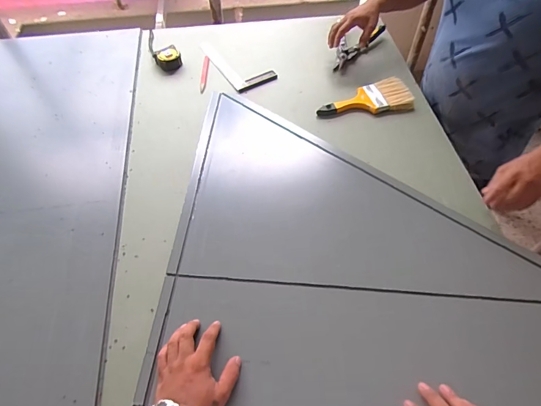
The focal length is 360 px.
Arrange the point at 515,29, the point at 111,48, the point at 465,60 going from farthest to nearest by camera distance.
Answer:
the point at 111,48
the point at 465,60
the point at 515,29

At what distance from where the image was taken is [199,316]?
622mm

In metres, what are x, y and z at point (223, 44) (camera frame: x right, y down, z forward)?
(-0.135, -0.456, 1.030)

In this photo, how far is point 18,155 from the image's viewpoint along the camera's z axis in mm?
809

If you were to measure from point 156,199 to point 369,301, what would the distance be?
0.473m

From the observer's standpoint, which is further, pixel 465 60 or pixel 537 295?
pixel 465 60

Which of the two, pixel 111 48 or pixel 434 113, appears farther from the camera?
pixel 111 48

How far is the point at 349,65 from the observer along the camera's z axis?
1.008 m

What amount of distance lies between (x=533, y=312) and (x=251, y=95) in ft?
2.485

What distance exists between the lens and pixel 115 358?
58.8 cm

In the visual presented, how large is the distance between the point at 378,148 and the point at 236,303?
49.9cm

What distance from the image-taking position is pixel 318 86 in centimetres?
94.6

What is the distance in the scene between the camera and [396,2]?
3.130 feet

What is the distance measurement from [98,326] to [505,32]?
94.9 centimetres

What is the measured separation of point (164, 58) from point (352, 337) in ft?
2.723

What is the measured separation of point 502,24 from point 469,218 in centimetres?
38.9

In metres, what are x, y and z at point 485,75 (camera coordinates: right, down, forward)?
(0.476, -0.283, 0.794)

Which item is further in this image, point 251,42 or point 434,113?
point 251,42

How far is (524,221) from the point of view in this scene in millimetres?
1689

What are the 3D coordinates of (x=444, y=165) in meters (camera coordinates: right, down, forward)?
(0.399, -0.087, 0.824)

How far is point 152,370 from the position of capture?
22.56 inches

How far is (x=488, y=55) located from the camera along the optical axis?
2.528ft

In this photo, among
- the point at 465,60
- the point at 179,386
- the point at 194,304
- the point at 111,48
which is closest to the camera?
the point at 179,386
